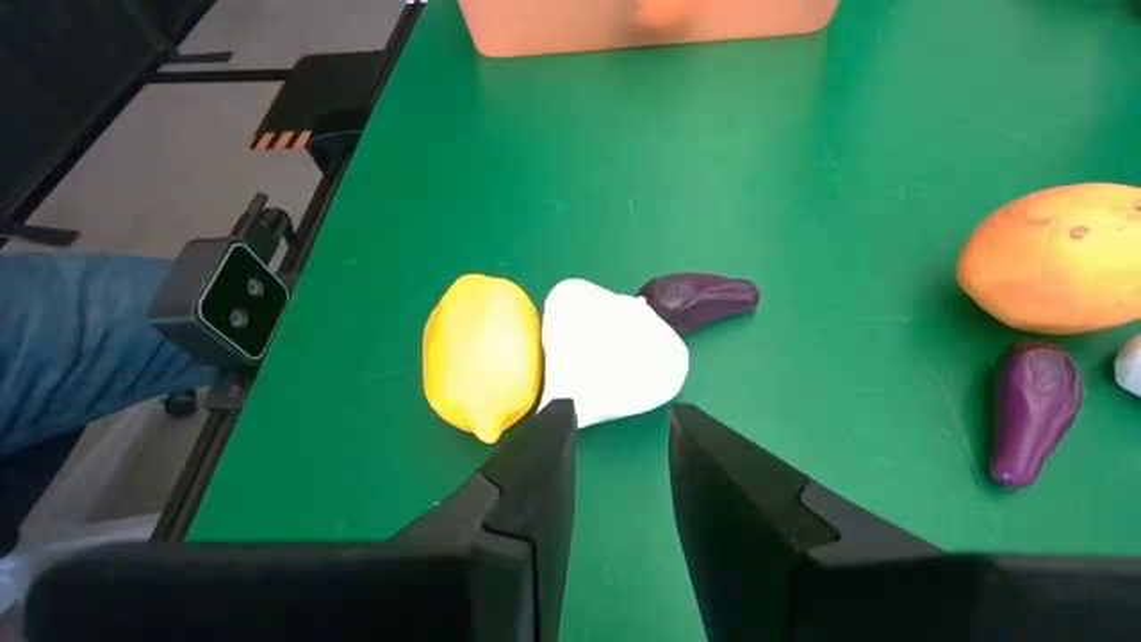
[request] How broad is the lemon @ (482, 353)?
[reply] about 4.6 centimeters
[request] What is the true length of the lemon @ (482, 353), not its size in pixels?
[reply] about 6.5 centimeters
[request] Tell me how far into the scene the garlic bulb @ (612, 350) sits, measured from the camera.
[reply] about 20.9 centimeters
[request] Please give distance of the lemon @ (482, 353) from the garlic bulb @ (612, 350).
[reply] about 4.7 centimeters
